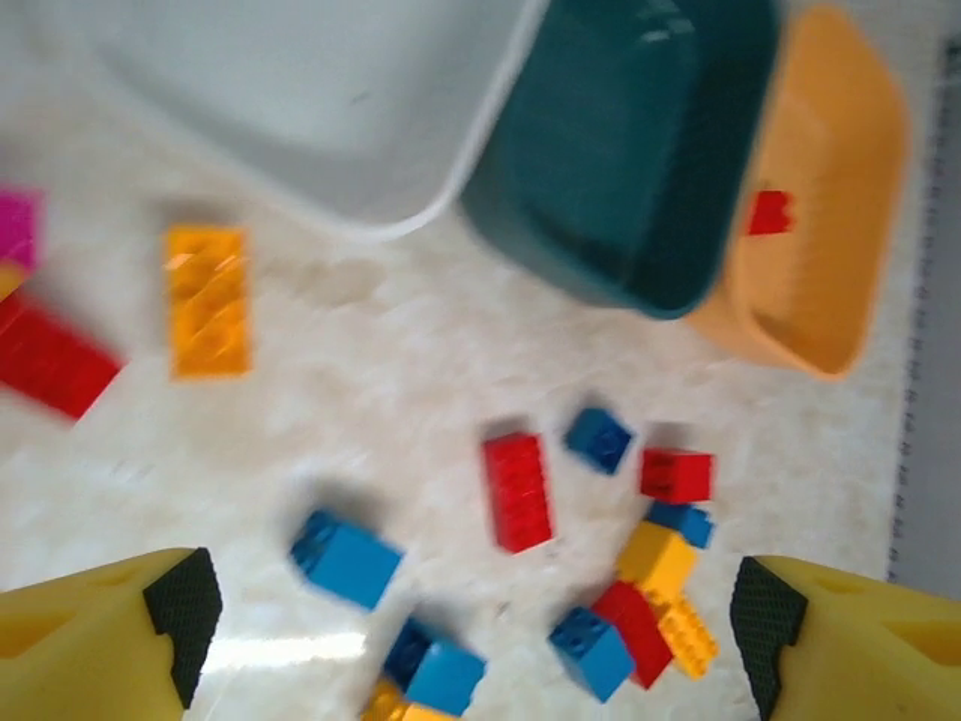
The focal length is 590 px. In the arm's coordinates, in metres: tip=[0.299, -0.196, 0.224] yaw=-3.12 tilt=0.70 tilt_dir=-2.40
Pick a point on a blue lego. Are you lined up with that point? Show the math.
Blue lego: pixel (341, 556)
Going straight down, the gripper lands at: (232, 431)
Error right in the image: about 0.042 m
Error up in the image: about -0.057 m
Image right, in the arm's axes = (cos(yaw), sin(yaw)) = (cos(-3.12), sin(-3.12)) = (-1.000, -0.022)
Image up, in the arm's axes = (-sin(yaw), cos(yaw)) = (0.022, -1.000)
Move = error right * image right + error up * image up = 0.042 * (-1.000, -0.022) + (-0.057) * (0.022, -1.000) = (-0.043, 0.056) m
Goal = tip + move = (0.299, -0.196) + (-0.043, 0.056) = (0.256, -0.140) m
Distance to move = sqrt((-0.043)^2 + 0.056^2) = 0.071 m
Lined up (within 0.02 m)? 0.071 >= 0.02, so no
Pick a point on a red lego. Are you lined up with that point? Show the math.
Red lego: pixel (512, 457)
Going straight down, the gripper lands at: (232, 431)
Error right in the image: about 0.146 m
Error up in the image: about -0.021 m
Image right, in the arm's axes = (cos(yaw), sin(yaw)) = (cos(-3.12), sin(-3.12)) = (-1.000, -0.022)
Image up, in the arm's axes = (-sin(yaw), cos(yaw)) = (0.022, -1.000)
Move = error right * image right + error up * image up = 0.146 * (-1.000, -0.022) + (-0.021) * (0.022, -1.000) = (-0.146, 0.018) m
Goal = tip + move = (0.299, -0.196) + (-0.146, 0.018) = (0.153, -0.178) m
Distance to move = sqrt((-0.146)^2 + 0.018^2) = 0.147 m
Lined up (within 0.02 m)? 0.147 >= 0.02, so no
